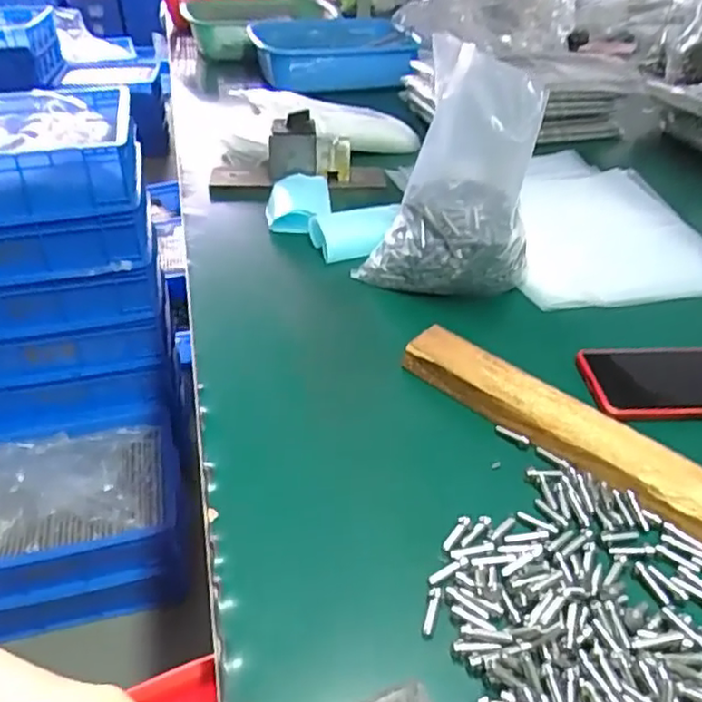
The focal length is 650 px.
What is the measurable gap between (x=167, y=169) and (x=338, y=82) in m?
1.513

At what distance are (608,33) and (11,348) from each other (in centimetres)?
131.4

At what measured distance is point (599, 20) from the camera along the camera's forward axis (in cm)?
139.1

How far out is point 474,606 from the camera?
1.173 ft

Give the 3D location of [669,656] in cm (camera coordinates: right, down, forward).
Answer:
(16.2, 15.5, 33.2)

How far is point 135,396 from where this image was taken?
124.0 centimetres

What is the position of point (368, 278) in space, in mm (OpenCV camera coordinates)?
(17, -69, 626)

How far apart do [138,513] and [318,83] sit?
76.9cm

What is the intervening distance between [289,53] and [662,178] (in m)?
0.590

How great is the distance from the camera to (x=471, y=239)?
0.542m

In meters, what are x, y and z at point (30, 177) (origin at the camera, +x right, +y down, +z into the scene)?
(-0.473, -0.256, 0.961)

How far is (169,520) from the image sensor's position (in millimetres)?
1064

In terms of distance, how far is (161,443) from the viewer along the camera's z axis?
47.74 inches

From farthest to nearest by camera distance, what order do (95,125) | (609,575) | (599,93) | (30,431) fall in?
1. (30,431)
2. (95,125)
3. (599,93)
4. (609,575)

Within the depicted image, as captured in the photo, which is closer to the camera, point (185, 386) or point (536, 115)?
point (536, 115)

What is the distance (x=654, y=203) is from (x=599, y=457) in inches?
17.00

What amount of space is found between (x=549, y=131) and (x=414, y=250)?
0.461 meters

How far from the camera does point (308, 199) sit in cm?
74.7

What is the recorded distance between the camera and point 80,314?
3.624ft

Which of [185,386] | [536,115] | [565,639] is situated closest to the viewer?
[565,639]

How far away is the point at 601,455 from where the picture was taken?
16.68 inches

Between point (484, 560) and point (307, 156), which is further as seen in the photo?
point (307, 156)
